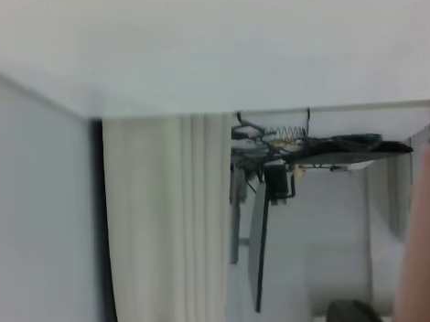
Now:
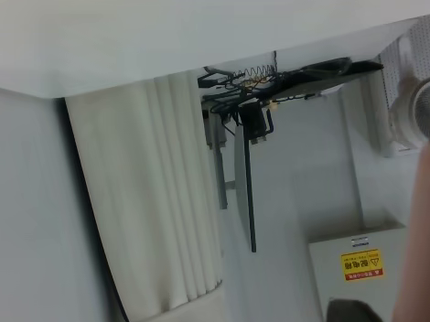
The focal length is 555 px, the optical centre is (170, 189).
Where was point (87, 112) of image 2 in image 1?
[120, 138]
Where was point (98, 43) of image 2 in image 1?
[146, 67]
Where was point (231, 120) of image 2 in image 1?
[254, 177]
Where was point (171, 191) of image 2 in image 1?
[188, 229]
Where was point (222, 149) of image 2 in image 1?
[241, 205]
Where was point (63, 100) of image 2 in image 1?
[100, 121]
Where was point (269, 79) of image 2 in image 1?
[298, 142]
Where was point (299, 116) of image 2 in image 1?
[322, 187]
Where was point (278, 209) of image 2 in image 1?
[287, 276]
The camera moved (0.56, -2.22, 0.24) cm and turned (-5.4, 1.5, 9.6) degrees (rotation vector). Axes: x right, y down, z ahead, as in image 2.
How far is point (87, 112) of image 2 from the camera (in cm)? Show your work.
Match in image 1: (120, 138)
Lens distortion: small
With the camera's turn undone = (120, 138) rotated by (5.4, -1.5, -9.6) degrees = (92, 95)
Parallax in y = 95 - 112 = -17 px
Pixels from centre = 95 - 189 = -94 px
Depth = (focal length * move down - pixels from centre * move ahead) / parallax = (555 * (-2.22) - (-94) * 0.24) / (-17) = (-1232.1 - (-22.56)) / (-17) = -1209.54 / (-17) = 71.1 cm
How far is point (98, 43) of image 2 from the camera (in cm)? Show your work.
Match in image 1: (146, 67)
Lens distortion: small
With the camera's turn undone = (146, 67) rotated by (5.4, -1.5, -9.6) degrees = (106, 18)
Parallax in y = 18 - 43 = -25 px
Pixels from centre = 18 - 189 = -171 px
Depth = (focal length * move down - pixels from centre * move ahead) / parallax = (555 * (-2.22) - (-171) * 0.24) / (-25) = (-1232.1 - (-41.04)) / (-25) = -1191.06 / (-25) = 47.6 cm
